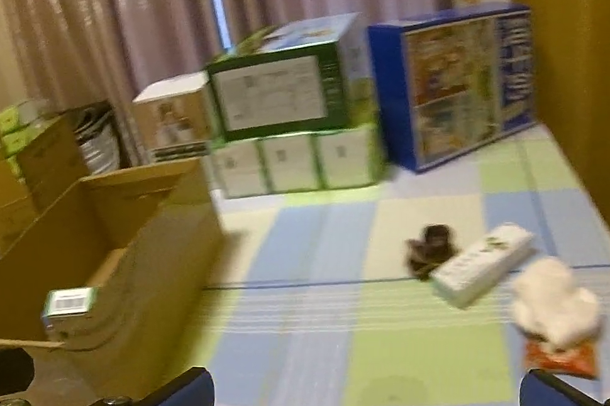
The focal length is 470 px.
> How wide is the long box from the gripper's point of view, in centimeters? Return JSON.
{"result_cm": 5.1}
> which one is more distant the red packet or the long box
Return JSON.
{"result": "long box"}
